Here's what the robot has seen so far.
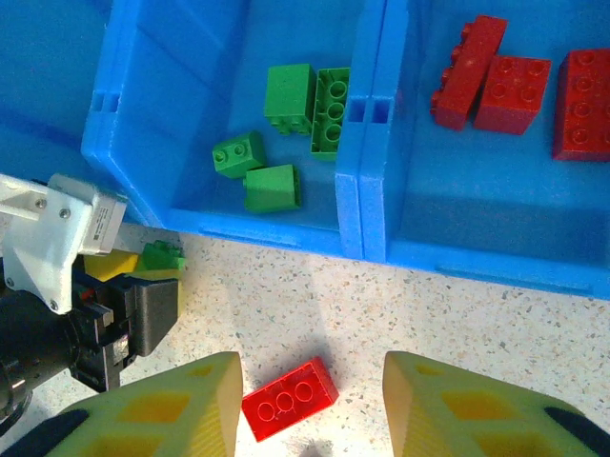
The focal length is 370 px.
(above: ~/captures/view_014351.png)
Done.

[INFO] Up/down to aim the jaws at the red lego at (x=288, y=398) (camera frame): Down.
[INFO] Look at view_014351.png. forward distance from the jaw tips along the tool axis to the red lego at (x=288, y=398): 11.1 centimetres.
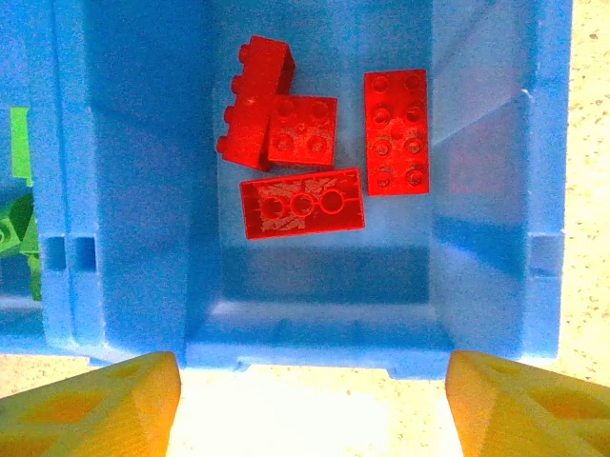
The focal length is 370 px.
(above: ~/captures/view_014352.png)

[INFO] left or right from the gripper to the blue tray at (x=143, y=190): Left.
